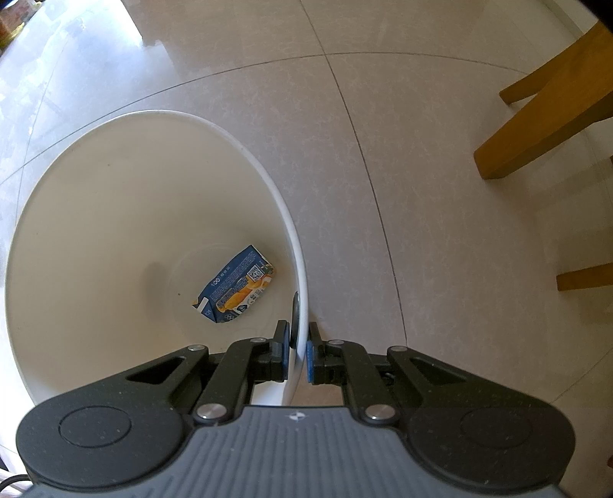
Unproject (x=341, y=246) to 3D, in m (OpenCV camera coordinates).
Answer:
(0.042, -0.020, 0.361)

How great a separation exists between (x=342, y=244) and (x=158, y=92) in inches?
17.01

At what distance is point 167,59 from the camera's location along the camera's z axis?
414 mm

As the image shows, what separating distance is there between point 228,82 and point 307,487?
51.8cm

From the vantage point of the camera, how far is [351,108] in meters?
0.394

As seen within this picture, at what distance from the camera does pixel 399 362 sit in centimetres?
7.9

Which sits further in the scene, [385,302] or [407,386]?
[385,302]

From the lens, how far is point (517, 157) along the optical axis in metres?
0.292

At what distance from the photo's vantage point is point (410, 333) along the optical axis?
0.346 metres

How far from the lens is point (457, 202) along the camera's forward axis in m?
0.373

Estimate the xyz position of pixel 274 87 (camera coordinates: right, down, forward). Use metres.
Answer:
(-0.056, -0.284, 0.399)

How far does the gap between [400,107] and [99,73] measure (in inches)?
26.34

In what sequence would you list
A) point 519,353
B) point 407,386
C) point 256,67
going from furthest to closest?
point 256,67 > point 519,353 > point 407,386

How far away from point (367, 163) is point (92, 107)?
1.863ft

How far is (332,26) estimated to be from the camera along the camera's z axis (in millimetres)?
428

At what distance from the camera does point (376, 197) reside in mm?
372

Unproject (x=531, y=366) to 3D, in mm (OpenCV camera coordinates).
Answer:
(366, 170, 336)

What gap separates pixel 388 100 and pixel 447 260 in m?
0.271

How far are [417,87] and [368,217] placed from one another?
0.272 metres

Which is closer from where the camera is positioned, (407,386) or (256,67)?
(407,386)

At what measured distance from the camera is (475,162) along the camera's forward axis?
1.261ft

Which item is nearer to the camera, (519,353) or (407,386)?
(407,386)

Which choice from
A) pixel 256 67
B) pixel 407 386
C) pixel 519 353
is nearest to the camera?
pixel 407 386
